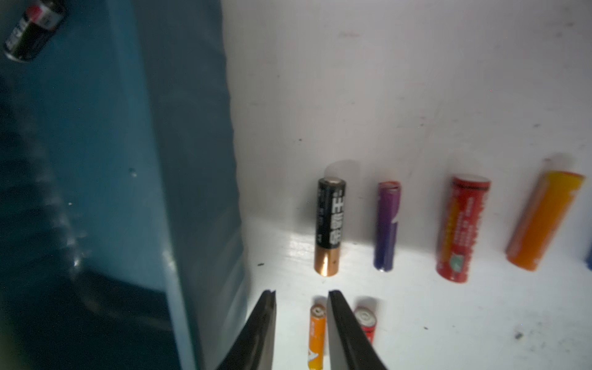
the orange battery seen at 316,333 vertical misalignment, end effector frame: down by 4.3 cm
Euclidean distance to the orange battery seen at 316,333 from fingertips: 4.6 cm
